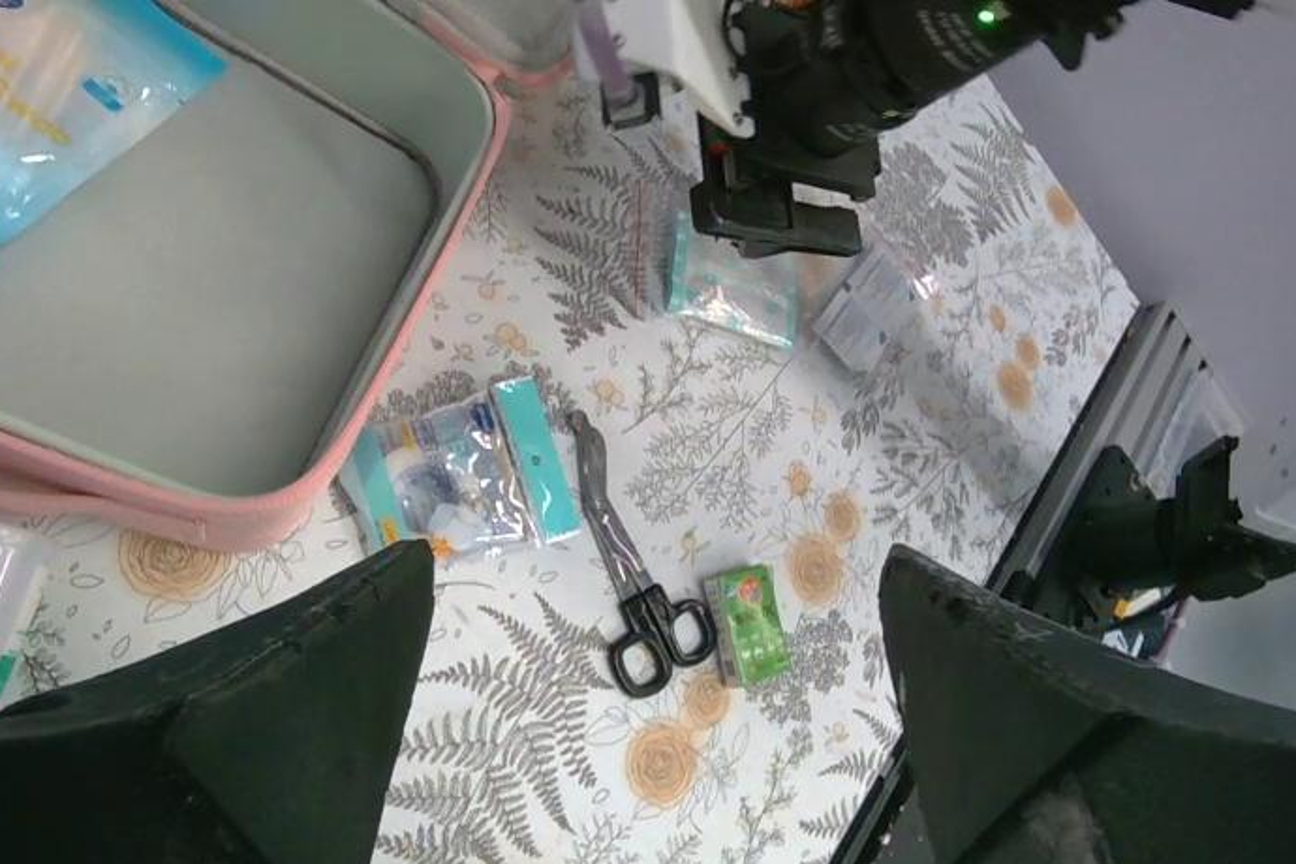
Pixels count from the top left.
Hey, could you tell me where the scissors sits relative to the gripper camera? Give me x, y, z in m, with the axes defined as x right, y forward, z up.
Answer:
-0.006, 0.410, -0.077
